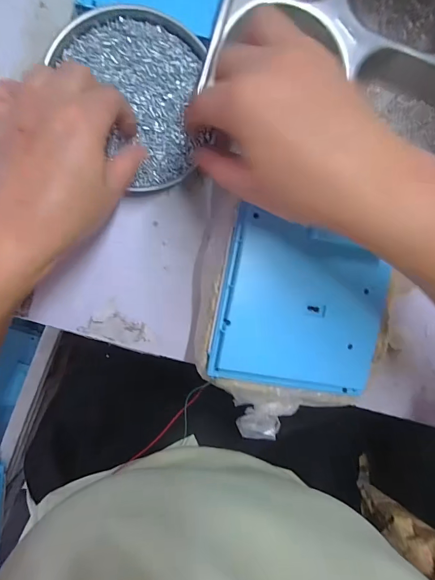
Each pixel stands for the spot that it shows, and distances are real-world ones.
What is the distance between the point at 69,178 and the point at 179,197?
0.112 meters

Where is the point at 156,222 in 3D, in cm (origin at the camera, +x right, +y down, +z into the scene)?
(-5.3, -5.9, 30.8)

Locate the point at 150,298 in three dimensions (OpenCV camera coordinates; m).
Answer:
(-0.059, 0.007, 0.312)

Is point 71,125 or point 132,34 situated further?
point 132,34

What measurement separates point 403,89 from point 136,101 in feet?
0.759

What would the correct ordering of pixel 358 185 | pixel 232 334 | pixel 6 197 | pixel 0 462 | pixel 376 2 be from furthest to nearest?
pixel 0 462
pixel 376 2
pixel 232 334
pixel 6 197
pixel 358 185

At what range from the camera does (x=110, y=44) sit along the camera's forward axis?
283 millimetres

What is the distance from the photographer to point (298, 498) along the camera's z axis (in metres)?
0.258

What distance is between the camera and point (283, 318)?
0.268 metres

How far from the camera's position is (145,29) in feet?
0.919

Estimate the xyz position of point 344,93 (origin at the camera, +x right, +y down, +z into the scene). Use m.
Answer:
(0.064, -0.099, 0.179)

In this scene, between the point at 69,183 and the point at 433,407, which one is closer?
the point at 69,183

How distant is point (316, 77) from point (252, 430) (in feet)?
0.806

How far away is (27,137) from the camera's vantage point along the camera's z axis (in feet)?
0.671

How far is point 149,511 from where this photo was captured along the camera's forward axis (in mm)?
211

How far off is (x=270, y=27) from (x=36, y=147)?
0.481ft

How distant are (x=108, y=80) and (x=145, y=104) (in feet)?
0.112

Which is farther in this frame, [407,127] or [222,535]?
[407,127]

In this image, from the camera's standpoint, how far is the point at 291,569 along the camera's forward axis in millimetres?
194

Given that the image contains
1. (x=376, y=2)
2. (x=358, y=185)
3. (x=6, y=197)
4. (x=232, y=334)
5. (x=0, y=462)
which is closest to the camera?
(x=358, y=185)

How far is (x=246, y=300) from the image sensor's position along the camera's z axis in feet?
0.869

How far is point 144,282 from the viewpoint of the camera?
0.310 metres

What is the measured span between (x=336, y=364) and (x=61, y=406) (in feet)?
1.017
